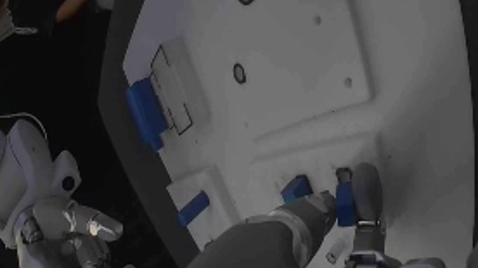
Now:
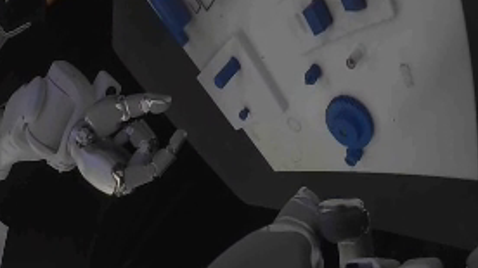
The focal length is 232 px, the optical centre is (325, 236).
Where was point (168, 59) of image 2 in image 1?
[144, 151]
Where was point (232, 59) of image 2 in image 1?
[203, 193]
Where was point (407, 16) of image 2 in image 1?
[406, 225]
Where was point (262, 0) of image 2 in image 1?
[240, 148]
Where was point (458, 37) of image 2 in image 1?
[460, 258]
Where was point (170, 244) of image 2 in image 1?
out of view
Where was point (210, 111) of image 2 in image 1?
[178, 221]
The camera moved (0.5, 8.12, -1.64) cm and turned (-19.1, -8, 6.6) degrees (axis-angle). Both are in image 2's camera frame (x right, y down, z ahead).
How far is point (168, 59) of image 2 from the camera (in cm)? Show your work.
Match in image 1: (144, 151)
Lens distortion: too large to triangulate
Depth ≈ 35.4 cm
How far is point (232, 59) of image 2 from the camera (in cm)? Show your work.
Match in image 1: (203, 193)
Lens distortion: too large to triangulate
Depth ≈ 25.6 cm
